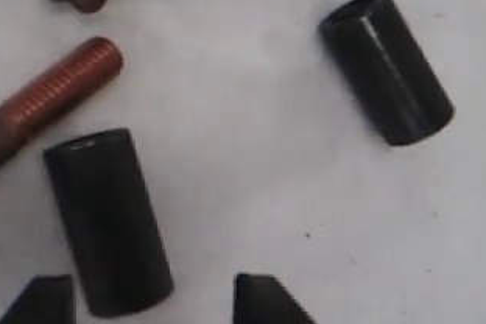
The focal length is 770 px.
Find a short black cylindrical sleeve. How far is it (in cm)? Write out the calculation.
Pixel: (108, 223)
Endpoints: (84, 136), (136, 312)
Span in the image = √((136 − 84)² + (312 − 136)²) = 184 px
Actual span ≈ 3.4 cm
Distance from the camera = focal length × actual span / span in the image = 770 × 3.4 / 184 = 14.2 cm
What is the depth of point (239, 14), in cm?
17.1
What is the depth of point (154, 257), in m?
0.14
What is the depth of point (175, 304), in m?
0.16
